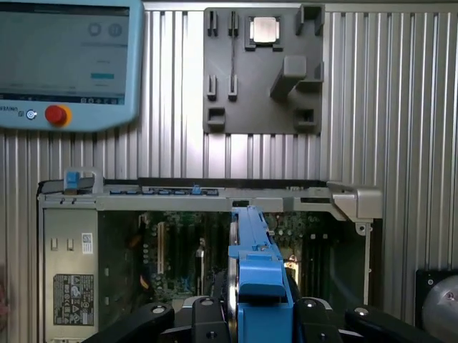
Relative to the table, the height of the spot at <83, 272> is 166 millimetres.
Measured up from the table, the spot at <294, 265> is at 21 millimetres.
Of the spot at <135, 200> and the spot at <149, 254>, the spot at <135, 200> is higher.
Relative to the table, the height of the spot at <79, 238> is 167 millimetres.
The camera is 500 millimetres above the table.
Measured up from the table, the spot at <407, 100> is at 0 millimetres.
